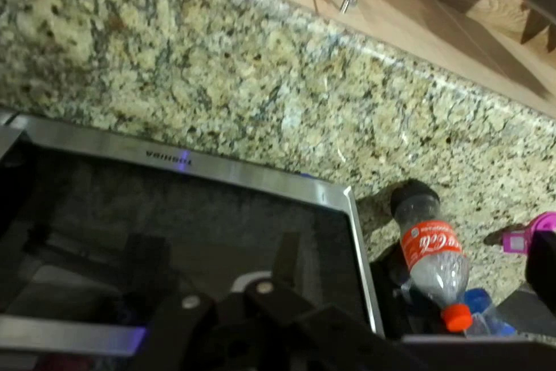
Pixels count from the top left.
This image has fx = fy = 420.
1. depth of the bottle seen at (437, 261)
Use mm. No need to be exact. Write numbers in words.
Four hundred ninety-four millimetres
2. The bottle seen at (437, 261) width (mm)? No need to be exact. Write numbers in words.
Seventy millimetres
